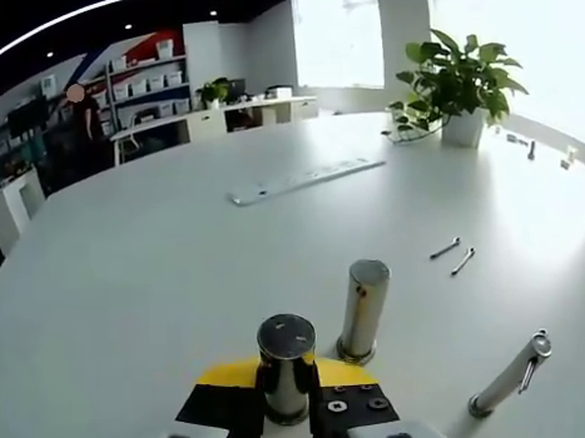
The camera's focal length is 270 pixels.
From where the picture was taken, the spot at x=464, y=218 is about 29 cm away.
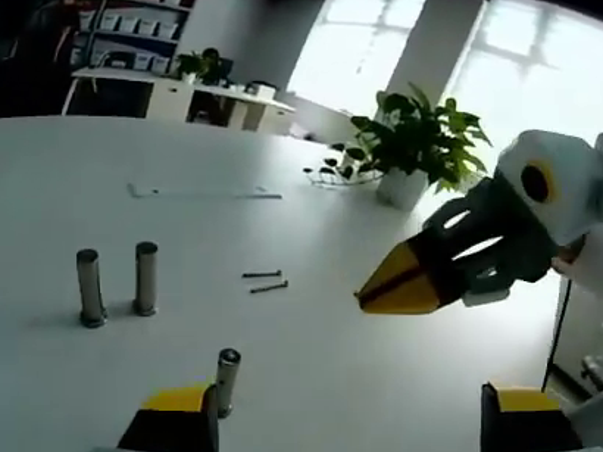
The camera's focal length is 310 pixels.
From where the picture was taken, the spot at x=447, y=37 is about 226 cm away.
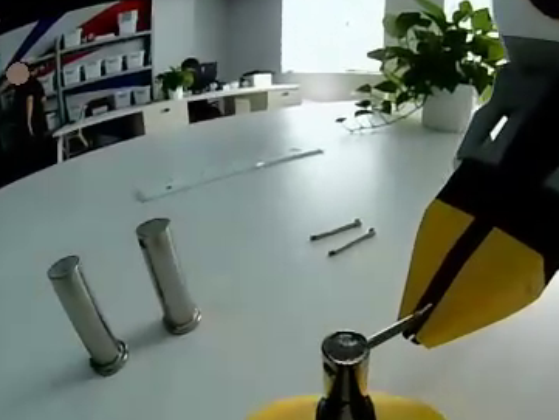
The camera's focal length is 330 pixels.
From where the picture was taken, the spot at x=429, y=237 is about 11 cm away.
